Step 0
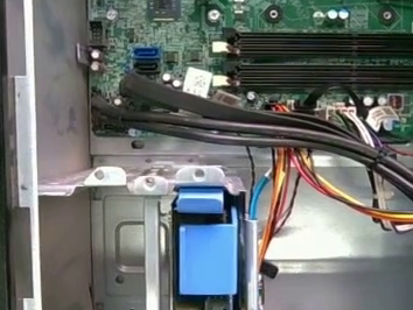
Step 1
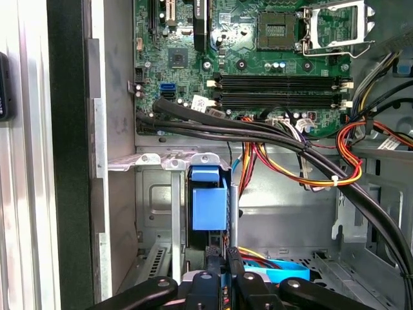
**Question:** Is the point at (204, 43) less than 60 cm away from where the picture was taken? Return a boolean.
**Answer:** True

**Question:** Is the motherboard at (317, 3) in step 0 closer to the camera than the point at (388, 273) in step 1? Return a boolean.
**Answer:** False

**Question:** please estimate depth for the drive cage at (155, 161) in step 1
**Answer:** 15.2 cm

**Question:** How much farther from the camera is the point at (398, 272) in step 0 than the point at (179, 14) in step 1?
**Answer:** 4.4 cm

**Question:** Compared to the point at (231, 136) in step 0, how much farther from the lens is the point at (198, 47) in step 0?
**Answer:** 6.7 cm

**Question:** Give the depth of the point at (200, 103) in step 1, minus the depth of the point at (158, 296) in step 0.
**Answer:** 5.0 cm

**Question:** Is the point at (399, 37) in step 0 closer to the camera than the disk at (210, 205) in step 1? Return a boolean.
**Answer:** False

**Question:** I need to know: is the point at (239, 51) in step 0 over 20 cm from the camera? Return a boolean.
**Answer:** True

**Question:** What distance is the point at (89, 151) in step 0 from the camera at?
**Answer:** 31.5 cm

